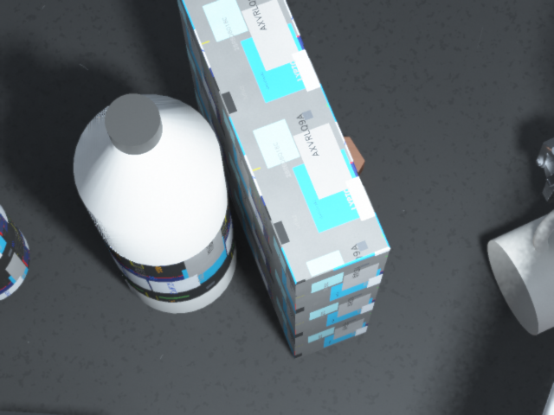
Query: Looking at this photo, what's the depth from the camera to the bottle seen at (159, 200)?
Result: ~77.2 centimeters
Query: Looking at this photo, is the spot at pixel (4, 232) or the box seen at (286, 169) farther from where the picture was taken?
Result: the spot at pixel (4, 232)
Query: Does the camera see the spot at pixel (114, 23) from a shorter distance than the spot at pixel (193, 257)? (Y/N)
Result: N
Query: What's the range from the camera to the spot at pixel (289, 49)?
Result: ~79.2 centimeters
